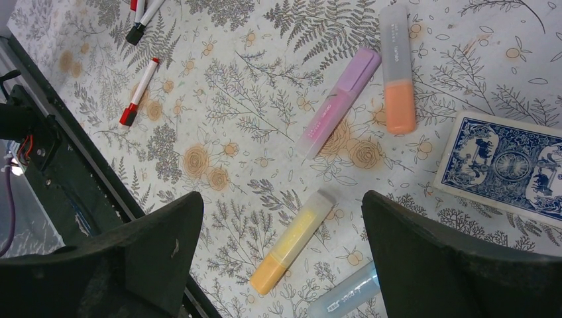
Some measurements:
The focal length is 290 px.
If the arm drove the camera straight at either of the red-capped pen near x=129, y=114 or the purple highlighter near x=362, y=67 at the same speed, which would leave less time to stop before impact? The purple highlighter.
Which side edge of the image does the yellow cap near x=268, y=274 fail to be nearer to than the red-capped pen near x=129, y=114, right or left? Left.
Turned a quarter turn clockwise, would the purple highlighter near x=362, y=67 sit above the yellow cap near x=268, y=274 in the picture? No.
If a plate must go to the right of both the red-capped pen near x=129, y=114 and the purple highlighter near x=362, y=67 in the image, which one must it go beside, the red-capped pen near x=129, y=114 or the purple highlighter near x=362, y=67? The purple highlighter.
